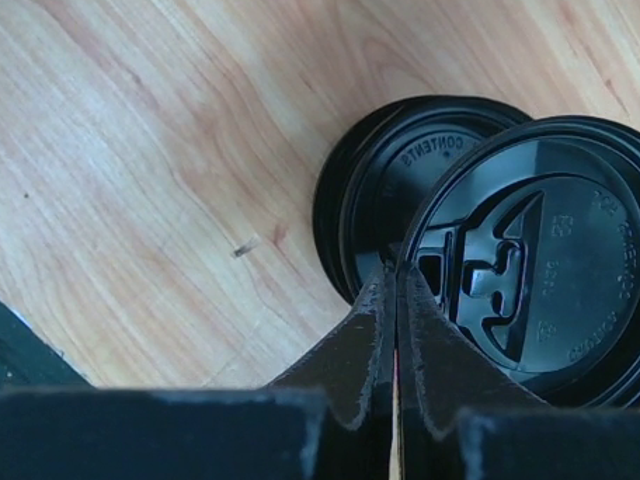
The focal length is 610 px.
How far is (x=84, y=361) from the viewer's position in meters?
0.24

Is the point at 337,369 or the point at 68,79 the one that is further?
the point at 68,79

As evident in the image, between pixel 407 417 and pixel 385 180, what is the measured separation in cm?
13.5

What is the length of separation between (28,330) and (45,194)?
0.165ft

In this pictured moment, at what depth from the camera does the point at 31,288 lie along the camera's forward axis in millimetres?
231

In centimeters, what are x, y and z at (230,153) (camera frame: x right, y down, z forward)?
(-3.3, -3.3, 23.7)

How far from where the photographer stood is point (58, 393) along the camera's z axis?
1.45 inches

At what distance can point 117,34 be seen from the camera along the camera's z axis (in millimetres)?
223

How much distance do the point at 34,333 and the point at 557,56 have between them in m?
0.24

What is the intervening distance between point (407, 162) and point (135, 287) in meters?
0.11

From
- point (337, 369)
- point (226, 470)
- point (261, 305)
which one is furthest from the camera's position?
point (261, 305)

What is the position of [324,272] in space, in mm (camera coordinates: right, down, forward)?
(3, 13, 249)

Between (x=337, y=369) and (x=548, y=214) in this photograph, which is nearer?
(x=337, y=369)

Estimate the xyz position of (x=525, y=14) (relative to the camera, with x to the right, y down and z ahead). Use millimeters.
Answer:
(90, -99, 253)

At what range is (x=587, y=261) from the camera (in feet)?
0.52

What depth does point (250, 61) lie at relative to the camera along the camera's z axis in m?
0.23

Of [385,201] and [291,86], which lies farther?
[291,86]

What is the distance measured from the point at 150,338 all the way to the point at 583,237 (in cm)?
16.3

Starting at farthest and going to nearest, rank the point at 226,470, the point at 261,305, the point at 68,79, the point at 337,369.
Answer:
the point at 261,305 → the point at 68,79 → the point at 337,369 → the point at 226,470

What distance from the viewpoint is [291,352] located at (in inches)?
10.02

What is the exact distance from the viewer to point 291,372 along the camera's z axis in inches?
3.44

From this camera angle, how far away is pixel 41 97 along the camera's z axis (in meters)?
0.22

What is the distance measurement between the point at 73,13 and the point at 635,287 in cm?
20.5
